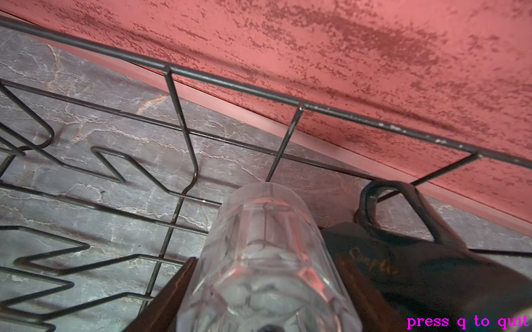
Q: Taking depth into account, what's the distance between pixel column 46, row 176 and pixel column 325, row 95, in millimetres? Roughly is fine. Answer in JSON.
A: {"estimate_mm": 281}
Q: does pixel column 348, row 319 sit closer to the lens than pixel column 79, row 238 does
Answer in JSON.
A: {"estimate": true}
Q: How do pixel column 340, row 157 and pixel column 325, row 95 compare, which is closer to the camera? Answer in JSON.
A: {"estimate": "pixel column 325, row 95"}
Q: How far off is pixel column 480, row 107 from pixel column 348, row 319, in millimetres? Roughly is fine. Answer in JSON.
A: {"estimate_mm": 195}
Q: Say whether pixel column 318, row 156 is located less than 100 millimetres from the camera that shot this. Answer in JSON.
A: {"estimate": false}
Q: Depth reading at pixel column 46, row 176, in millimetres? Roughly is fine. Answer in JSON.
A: {"estimate_mm": 174}
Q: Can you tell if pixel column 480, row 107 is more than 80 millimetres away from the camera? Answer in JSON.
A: {"estimate": true}
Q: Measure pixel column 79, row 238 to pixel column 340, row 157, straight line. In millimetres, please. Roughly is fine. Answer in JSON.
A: {"estimate_mm": 280}
